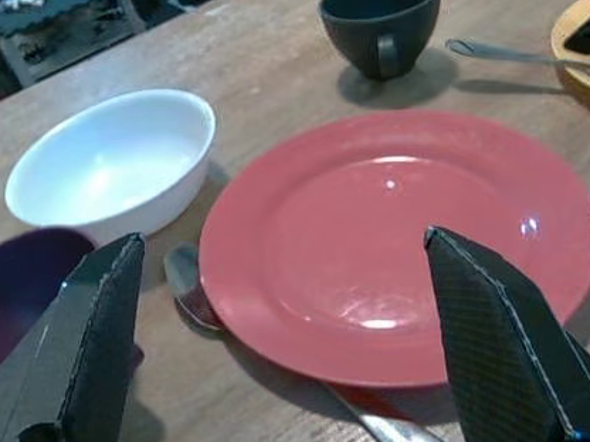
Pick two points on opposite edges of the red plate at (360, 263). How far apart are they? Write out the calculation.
Real size ≈ 21.2 cm
Endpoints: (230, 329), (563, 162)
Size in the image = √((563 - 230)² + (329 - 162)²) = 373 px
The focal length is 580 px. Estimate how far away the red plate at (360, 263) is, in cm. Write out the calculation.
Distance from the camera = focal length × real size / size in the image = 580 × 21.2 / 373 = 33.0 cm
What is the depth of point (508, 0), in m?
0.536
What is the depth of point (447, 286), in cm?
10.1
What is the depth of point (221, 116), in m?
0.514
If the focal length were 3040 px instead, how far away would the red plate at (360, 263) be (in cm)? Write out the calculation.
Distance from the camera = focal length × real size / size in the image = 3040 × 21.2 / 373 = 172.8 cm
